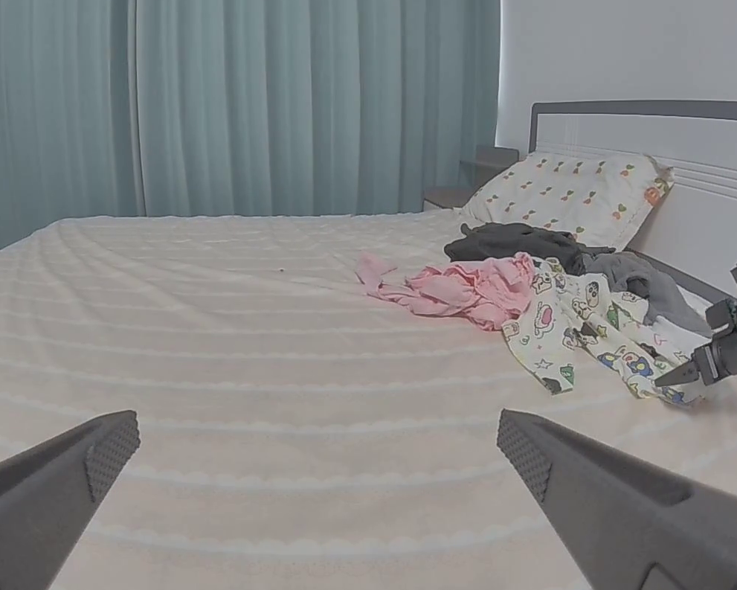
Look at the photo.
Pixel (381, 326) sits 68.7 cm from the camera.
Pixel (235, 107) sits 141.8 cm from the camera.
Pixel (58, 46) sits 108.3 cm from the camera.
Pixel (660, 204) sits 92.1 cm from the camera.
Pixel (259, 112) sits 144.7 cm from the camera.
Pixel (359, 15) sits 138.2 cm from the camera.
